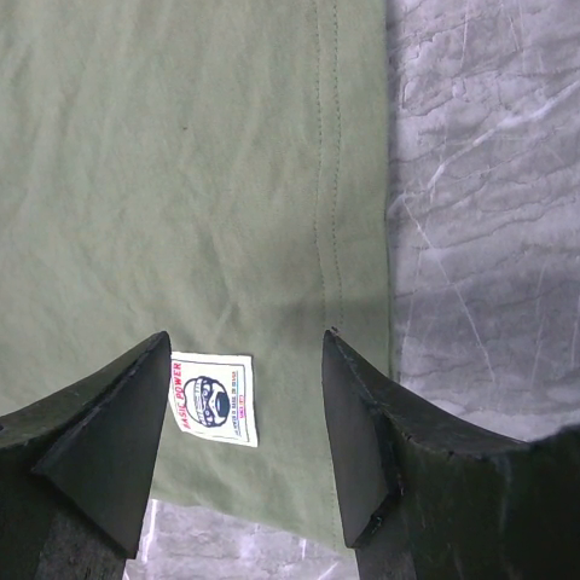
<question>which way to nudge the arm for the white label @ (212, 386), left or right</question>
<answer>left</answer>
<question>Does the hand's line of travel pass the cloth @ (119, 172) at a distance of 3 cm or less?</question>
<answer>nope</answer>
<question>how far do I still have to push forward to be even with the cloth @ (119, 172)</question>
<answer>8.0 cm</answer>
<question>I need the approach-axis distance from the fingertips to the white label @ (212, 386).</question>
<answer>1.5 cm</answer>
